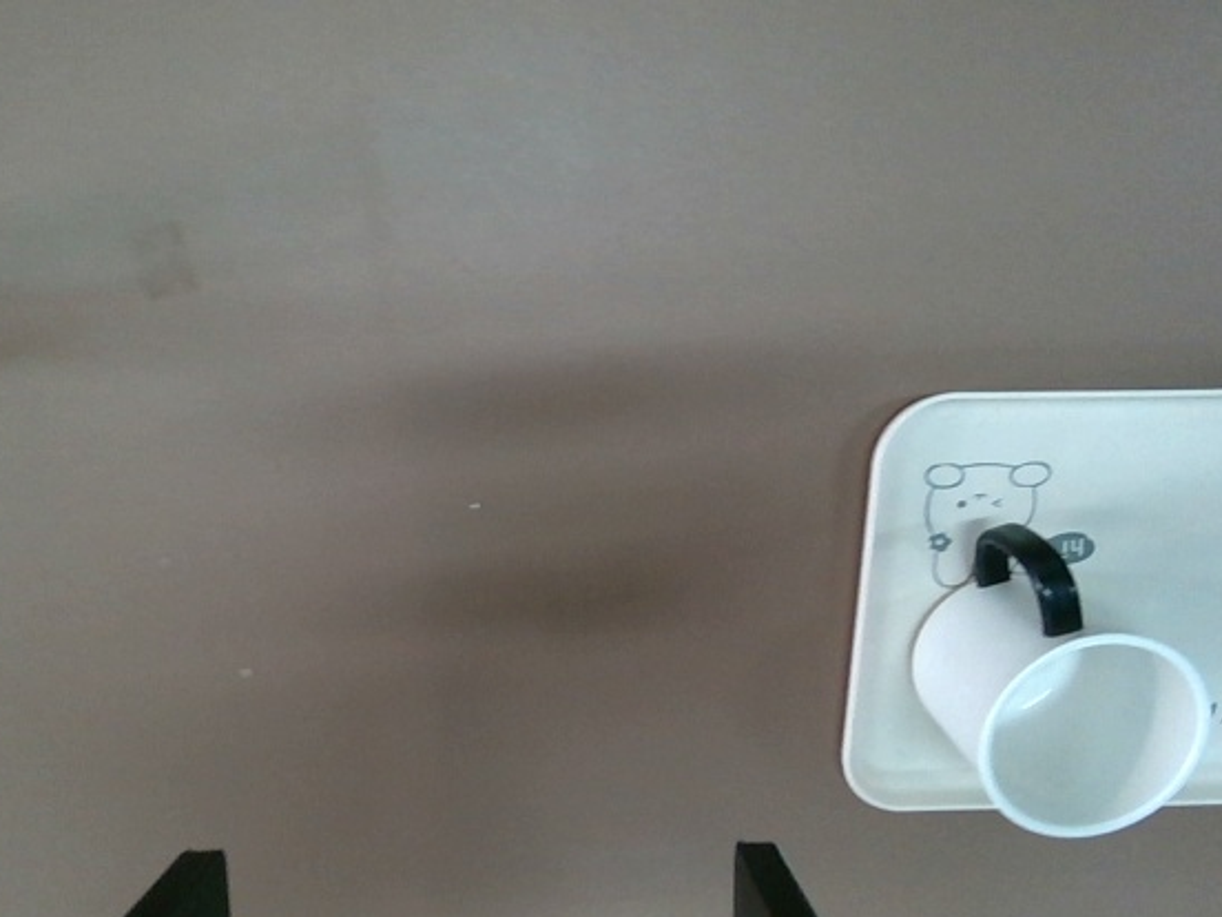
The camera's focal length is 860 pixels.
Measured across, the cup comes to 79 millimetres.
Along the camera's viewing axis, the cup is 431 millimetres out.
